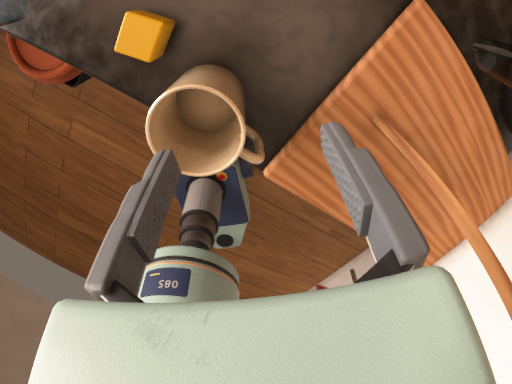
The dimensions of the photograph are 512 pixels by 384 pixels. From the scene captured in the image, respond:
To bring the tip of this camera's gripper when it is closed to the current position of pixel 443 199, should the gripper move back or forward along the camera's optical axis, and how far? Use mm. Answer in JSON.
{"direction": "forward", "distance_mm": 72}

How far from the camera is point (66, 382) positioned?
0.099 ft

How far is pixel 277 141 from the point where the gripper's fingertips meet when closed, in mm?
251

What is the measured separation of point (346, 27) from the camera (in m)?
0.273

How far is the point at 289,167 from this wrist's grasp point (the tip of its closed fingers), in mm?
256

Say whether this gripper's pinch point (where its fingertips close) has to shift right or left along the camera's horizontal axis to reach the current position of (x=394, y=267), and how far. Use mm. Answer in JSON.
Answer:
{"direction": "right", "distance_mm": 40}

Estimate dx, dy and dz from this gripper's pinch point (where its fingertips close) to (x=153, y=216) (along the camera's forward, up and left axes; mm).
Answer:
(-34, -33, 36)

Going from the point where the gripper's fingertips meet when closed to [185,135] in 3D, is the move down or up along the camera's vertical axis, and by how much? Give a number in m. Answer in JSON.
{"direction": "up", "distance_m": 0.049}

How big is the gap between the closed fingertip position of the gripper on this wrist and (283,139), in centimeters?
25.1

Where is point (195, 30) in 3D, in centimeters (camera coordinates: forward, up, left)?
(27.5, 19.7, 7.4)

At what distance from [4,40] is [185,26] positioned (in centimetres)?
162.4

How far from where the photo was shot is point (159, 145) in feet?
0.871

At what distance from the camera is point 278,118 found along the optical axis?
0.354 metres

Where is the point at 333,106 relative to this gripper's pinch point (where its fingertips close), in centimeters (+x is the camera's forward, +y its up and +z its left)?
(19.1, 8.9, -10.6)

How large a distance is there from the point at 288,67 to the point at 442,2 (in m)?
0.252

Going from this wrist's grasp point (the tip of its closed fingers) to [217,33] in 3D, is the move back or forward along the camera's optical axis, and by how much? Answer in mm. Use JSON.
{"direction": "forward", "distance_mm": 146}

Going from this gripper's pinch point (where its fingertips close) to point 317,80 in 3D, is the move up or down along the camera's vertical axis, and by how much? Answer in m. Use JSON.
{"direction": "up", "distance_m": 0.123}

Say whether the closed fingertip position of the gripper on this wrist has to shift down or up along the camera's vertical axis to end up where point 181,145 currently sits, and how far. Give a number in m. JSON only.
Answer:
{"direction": "up", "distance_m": 0.032}

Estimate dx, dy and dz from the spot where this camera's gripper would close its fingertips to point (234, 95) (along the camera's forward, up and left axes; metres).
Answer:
(0.115, 0.072, 0.017)

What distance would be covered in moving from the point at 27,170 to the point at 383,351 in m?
2.166
